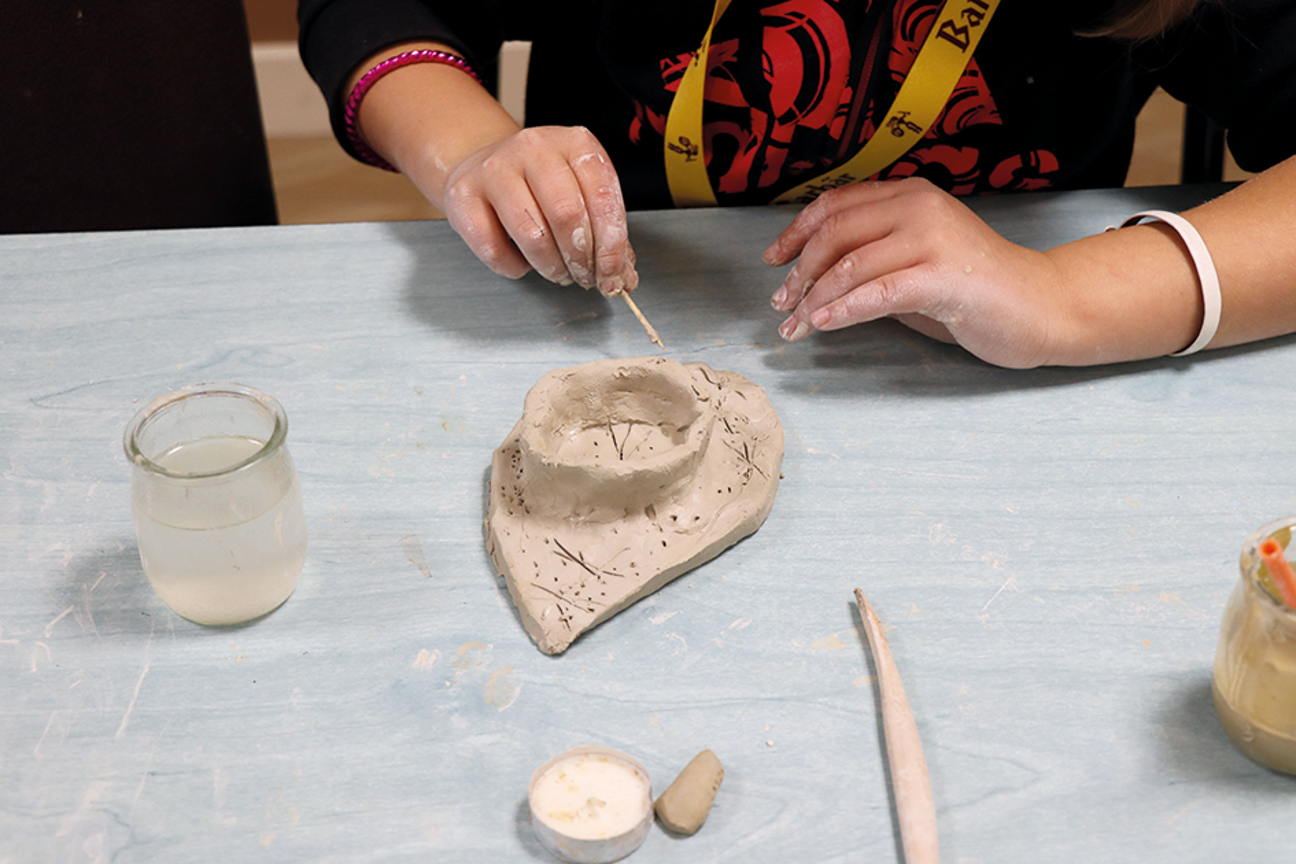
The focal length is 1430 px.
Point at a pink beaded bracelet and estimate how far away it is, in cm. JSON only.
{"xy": [375, 78], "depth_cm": 63.4}
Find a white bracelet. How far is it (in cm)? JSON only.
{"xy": [1199, 268], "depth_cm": 54.7}
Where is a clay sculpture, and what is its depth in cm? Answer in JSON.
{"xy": [626, 486], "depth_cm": 48.1}
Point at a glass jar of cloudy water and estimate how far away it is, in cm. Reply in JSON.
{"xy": [217, 502], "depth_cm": 44.3}
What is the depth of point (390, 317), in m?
0.58
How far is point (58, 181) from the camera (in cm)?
78.0
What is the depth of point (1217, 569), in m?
0.48
